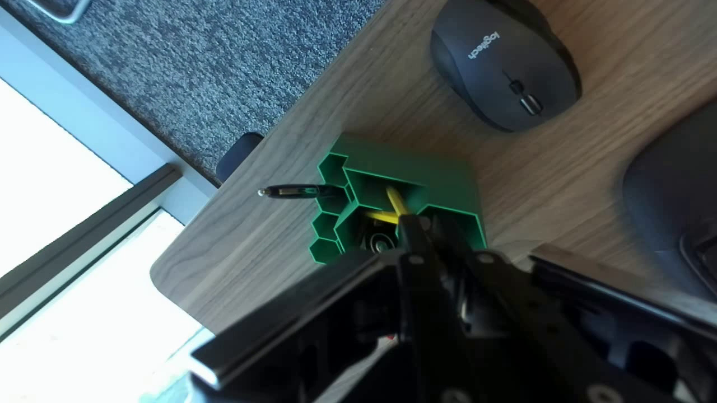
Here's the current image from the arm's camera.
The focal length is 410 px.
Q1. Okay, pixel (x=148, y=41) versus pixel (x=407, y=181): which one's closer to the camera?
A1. Pixel (x=407, y=181).

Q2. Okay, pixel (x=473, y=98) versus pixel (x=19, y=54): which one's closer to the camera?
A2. Pixel (x=473, y=98).

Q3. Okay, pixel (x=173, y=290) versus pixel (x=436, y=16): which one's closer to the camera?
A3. Pixel (x=436, y=16).

